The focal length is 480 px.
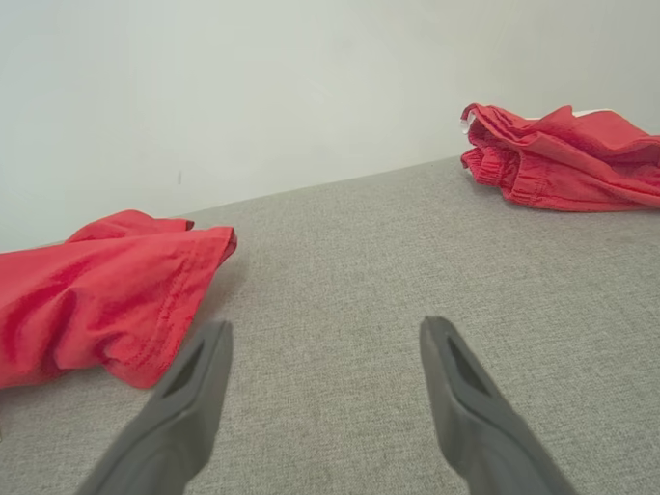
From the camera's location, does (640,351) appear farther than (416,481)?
Yes

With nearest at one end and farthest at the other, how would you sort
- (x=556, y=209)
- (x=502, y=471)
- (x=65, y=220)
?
(x=502, y=471) < (x=556, y=209) < (x=65, y=220)

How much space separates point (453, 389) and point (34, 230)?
0.69m

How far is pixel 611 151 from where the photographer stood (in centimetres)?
30.7

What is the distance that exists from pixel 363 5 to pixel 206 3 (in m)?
0.17

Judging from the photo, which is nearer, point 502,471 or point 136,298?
point 502,471

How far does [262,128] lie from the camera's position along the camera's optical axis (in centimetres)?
61.0

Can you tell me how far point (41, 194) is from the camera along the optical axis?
2.040ft

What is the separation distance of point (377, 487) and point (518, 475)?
0.388 ft

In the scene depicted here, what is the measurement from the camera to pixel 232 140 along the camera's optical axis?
614 millimetres

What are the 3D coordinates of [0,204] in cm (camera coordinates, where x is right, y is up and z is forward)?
(-42.3, 5.5, 62.3)

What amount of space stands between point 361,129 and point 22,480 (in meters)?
0.52

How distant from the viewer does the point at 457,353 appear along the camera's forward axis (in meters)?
0.10

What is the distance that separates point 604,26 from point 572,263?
46.2cm

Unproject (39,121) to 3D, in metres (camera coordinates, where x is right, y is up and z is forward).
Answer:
(-0.345, 0.149, 0.590)

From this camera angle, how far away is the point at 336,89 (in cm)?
59.8

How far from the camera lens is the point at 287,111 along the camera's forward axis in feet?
1.98

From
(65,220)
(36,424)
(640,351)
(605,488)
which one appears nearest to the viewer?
(605,488)

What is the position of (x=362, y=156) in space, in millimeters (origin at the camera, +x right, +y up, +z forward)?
(43, 116, 631)

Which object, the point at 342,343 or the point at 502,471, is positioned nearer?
the point at 502,471

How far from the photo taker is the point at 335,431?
0.639 feet

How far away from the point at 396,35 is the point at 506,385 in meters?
0.48

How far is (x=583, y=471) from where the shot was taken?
0.526 ft
